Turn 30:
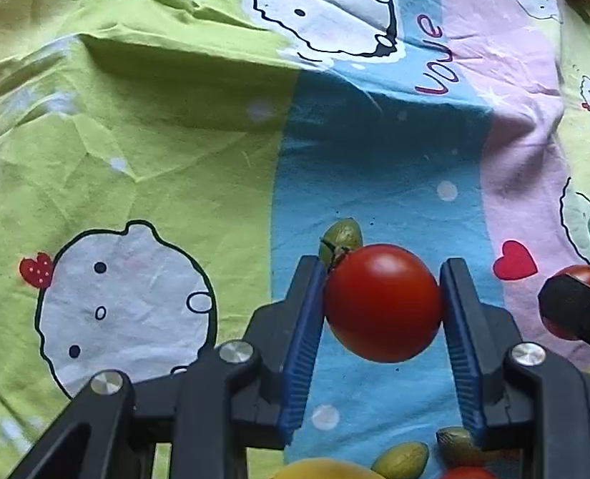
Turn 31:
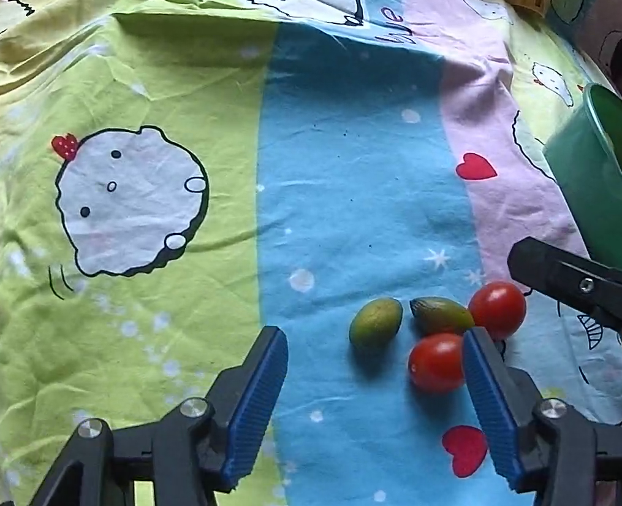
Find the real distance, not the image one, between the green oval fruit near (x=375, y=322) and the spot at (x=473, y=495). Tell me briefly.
About 9.1 cm.
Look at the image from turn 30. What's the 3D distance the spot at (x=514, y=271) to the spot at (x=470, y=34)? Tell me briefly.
approx 18.8 cm
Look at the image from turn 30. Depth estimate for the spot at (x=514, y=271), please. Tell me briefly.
Depth: 20.6 cm.
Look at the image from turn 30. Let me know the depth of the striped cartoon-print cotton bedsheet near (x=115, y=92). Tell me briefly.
About 16.1 cm.
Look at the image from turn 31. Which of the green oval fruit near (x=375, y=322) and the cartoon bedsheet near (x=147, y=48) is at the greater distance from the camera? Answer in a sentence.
The more distant is the cartoon bedsheet.
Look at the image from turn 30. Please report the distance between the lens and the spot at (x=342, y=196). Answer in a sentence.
The camera is 20.2 cm from the spot at (x=342, y=196).
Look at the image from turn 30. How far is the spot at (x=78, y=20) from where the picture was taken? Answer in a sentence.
The depth is 16.9 cm.
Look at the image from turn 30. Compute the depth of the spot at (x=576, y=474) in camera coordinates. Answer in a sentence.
The spot at (x=576, y=474) sits about 4.7 cm away.
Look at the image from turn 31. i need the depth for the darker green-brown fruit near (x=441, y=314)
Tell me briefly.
15.2 cm or so.
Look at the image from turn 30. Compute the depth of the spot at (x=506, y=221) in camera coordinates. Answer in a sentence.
It's about 22.1 cm away.
